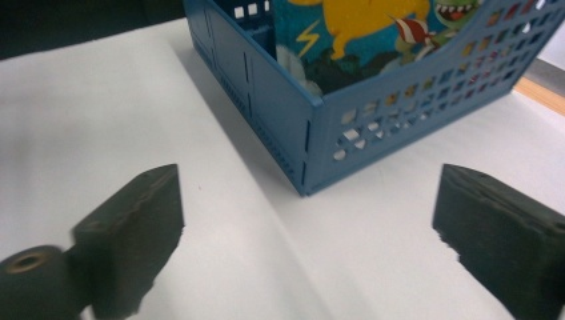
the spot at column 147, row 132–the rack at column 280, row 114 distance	13.9 cm.
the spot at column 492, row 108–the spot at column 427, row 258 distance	18.6 cm.
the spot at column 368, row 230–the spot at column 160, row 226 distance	15.6 cm.
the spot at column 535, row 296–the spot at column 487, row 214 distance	1.8 cm.
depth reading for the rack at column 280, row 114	19.3 cm.
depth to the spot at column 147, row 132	26.2 cm.
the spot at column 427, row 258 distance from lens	18.8 cm.
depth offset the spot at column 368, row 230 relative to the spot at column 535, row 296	14.0 cm.
